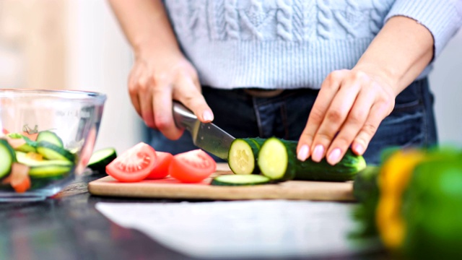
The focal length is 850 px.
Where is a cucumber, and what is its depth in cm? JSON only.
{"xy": [308, 169], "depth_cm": 93.5}
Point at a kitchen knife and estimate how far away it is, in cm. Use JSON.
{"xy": [203, 132], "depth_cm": 109.2}
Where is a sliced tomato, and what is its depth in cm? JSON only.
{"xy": [133, 163], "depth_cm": 96.8}
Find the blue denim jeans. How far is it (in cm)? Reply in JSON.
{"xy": [296, 118], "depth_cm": 113.2}
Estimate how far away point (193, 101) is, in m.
1.102
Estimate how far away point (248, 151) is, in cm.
96.3
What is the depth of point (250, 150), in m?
0.960
